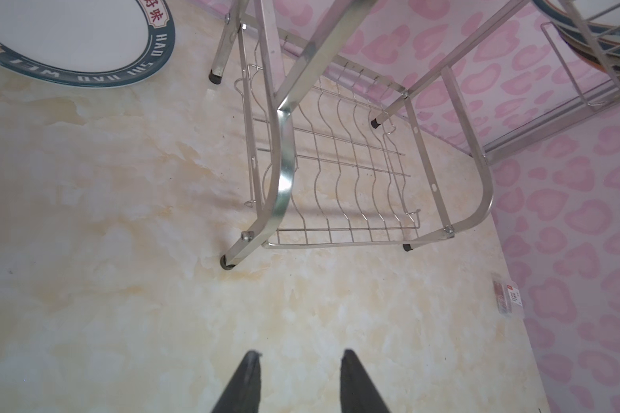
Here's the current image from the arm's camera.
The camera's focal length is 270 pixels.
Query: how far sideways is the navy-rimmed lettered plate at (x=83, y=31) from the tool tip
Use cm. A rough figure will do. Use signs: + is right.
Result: -22
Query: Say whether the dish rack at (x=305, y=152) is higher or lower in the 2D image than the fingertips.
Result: higher
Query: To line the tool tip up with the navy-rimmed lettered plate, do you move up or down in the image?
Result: up
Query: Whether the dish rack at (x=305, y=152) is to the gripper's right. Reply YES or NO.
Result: YES
